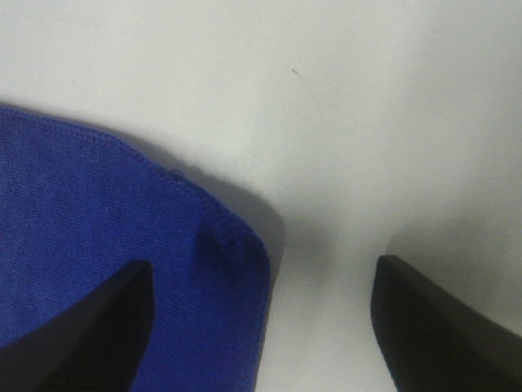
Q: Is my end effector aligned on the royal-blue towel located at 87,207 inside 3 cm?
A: No.
